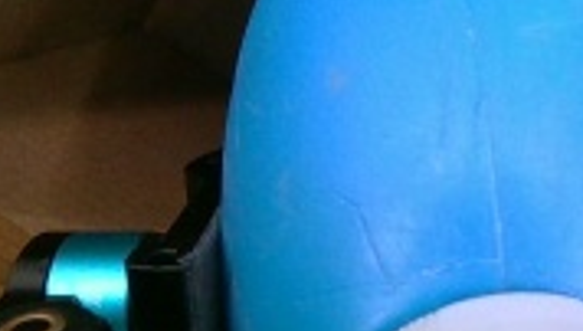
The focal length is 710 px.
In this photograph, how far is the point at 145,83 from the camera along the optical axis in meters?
0.190

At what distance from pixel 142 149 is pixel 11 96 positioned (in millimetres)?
28

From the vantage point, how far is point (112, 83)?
17.4 centimetres

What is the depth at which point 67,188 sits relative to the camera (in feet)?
0.403

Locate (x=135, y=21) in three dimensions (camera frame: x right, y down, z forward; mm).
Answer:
(-45, -42, 220)

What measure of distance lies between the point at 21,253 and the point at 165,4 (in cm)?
15.8

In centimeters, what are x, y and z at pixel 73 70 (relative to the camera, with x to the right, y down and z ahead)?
(-4.7, -2.1, 16.5)

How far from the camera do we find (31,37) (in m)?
0.151

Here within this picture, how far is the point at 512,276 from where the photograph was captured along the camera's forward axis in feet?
0.217

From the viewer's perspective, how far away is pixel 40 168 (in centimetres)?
12.3

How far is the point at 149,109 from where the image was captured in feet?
0.576

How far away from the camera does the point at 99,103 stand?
16.0 centimetres

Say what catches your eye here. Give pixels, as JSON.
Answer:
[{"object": "blue bottle", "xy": [473, 165]}]
